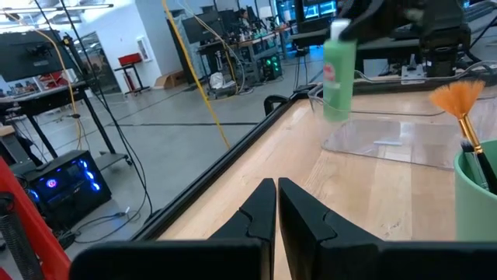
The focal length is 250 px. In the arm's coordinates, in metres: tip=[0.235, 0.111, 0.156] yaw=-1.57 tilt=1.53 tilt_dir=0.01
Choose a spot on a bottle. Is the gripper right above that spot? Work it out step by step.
Bottle: at (337, 69)
Spot straight below the gripper: below the picture
Error right in the picture ≈ 0.124 m
Error up in the picture ≈ 0.317 m
Picture right, in the arm's axes = (cos(yaw), sin(yaw)) = (cos(-1.57), sin(-1.57)) = (0.001, -1.000)
Picture up, in the arm's axes = (-sin(yaw), cos(yaw)) = (1.000, 0.001)
Move = error right * picture right + error up * picture up = 0.124 * (0.001, -1.000) + 0.317 * (1.000, 0.001) = (0.317, -0.124) m
Goal = tip + move = (0.235, 0.111) + (0.317, -0.124) = (0.552, -0.013) m
Length of the move = sqrt(0.317^2 + (-0.124)^2) = 0.340 m
Lined up (within 0.02 m)? 0.340 >= 0.02, so no
